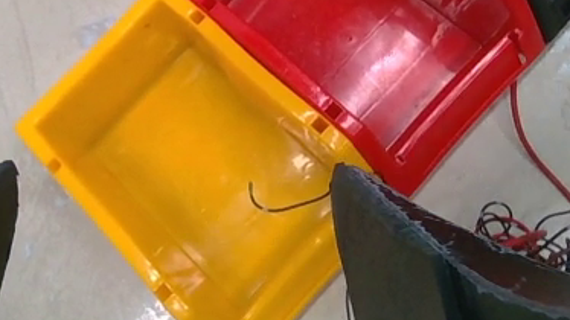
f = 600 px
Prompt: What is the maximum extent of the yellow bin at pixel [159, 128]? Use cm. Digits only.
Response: 18.0

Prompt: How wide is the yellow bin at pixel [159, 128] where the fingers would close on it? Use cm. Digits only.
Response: 11.7

